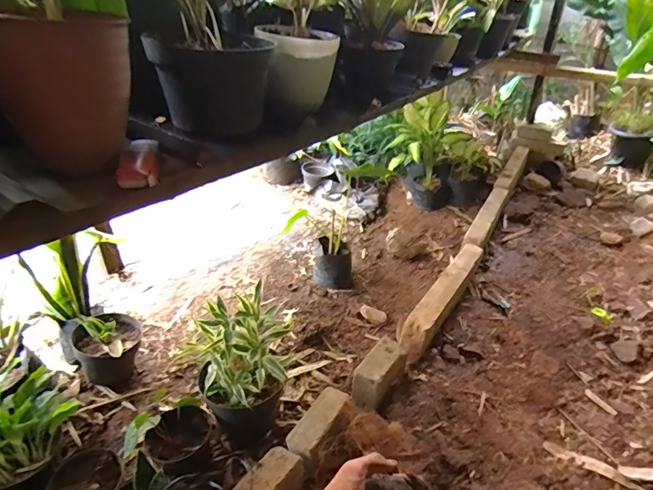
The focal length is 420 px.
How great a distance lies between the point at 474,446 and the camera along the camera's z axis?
3.461 ft

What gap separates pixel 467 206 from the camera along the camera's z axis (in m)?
2.203

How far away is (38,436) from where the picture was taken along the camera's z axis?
0.912m

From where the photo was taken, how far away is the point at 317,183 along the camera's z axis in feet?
7.247

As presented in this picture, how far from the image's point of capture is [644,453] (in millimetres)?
1017

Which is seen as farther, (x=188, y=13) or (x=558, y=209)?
(x=558, y=209)

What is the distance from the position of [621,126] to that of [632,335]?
1.564 m

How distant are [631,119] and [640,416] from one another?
186.9 centimetres

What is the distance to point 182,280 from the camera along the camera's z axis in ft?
5.300

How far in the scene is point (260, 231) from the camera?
6.941 ft

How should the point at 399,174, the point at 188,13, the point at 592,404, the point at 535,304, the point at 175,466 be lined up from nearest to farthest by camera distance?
the point at 188,13
the point at 175,466
the point at 592,404
the point at 535,304
the point at 399,174

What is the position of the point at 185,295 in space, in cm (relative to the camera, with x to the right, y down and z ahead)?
(-51.2, 18.2, 153.3)

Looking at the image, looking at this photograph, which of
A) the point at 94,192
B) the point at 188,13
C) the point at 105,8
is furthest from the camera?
the point at 188,13

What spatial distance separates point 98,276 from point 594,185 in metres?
2.389

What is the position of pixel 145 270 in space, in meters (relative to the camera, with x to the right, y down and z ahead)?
(-0.738, 0.103, 1.721)

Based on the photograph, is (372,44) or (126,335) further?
(126,335)

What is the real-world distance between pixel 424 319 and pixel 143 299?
3.254 feet

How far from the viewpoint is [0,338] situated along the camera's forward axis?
42.55 inches

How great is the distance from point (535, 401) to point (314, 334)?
68.0 centimetres

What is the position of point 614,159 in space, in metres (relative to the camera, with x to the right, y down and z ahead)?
(1.657, -0.493, 2.361)

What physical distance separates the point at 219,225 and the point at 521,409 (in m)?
1.521

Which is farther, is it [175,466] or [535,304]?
[535,304]

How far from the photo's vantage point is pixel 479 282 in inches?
62.94
